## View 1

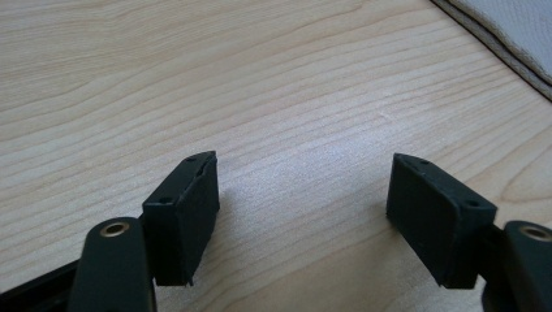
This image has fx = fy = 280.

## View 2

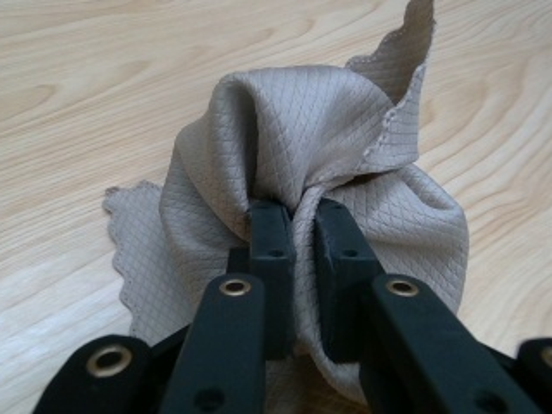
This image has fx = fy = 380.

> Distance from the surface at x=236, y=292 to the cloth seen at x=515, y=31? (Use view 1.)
197 mm
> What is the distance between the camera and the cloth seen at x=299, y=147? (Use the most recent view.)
98 mm
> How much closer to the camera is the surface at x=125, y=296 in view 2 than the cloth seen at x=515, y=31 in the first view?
26 mm
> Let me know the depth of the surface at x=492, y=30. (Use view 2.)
287 mm
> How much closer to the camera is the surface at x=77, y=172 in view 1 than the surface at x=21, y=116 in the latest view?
56 mm
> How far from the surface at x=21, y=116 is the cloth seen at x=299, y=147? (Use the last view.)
146 mm
